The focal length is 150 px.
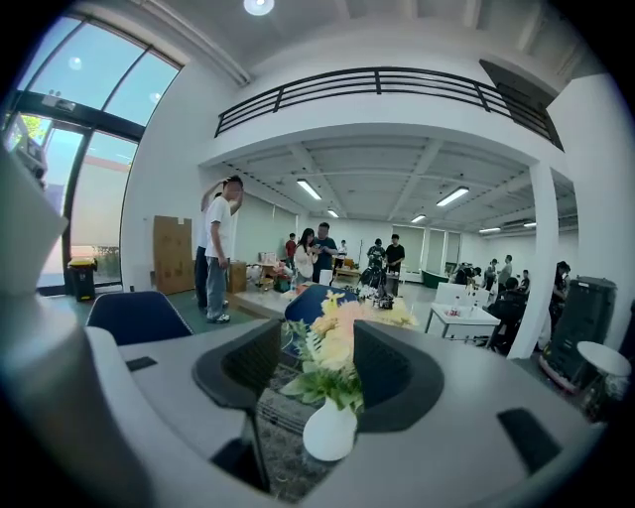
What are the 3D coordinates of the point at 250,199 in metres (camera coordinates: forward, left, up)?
(3.987, 1.877, 1.475)

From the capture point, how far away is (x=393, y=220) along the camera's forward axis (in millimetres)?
5345

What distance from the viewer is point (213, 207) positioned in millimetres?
1370

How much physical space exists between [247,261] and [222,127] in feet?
11.335

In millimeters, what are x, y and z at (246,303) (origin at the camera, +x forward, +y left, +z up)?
(2461, 1237, -922)

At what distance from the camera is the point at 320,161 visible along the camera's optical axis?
8.609 feet

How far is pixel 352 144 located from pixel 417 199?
2.740m

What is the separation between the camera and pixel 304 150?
2.223m

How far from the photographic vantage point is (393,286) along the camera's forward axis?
3.907 meters

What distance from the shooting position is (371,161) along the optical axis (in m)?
2.363

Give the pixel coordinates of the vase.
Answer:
(329,431)

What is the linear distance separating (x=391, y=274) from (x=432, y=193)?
7.729 feet

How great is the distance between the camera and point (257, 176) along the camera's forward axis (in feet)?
11.487

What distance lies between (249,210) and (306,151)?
2.521m

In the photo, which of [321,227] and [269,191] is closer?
[321,227]

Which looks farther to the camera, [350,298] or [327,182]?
[327,182]

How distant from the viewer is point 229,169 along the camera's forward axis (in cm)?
292.7

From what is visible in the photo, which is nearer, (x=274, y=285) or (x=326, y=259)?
(x=326, y=259)

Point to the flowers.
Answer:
(333, 336)
